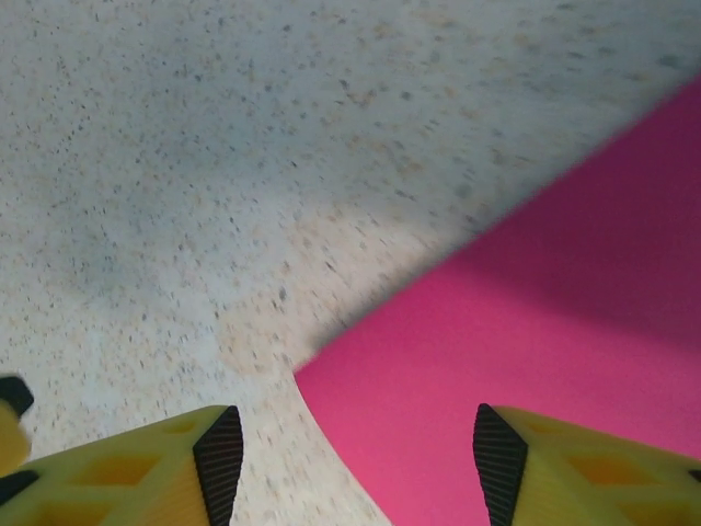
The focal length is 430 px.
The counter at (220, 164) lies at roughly 8 inches from the camera.
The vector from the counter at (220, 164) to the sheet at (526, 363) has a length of 6 inches.
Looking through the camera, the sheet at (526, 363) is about 5 inches away.
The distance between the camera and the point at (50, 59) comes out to 10 inches.
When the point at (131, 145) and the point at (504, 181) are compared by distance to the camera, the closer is the point at (504, 181).
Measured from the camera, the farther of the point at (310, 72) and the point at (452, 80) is the point at (310, 72).
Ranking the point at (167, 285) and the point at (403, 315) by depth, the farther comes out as the point at (167, 285).
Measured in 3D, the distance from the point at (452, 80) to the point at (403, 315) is 3 inches.
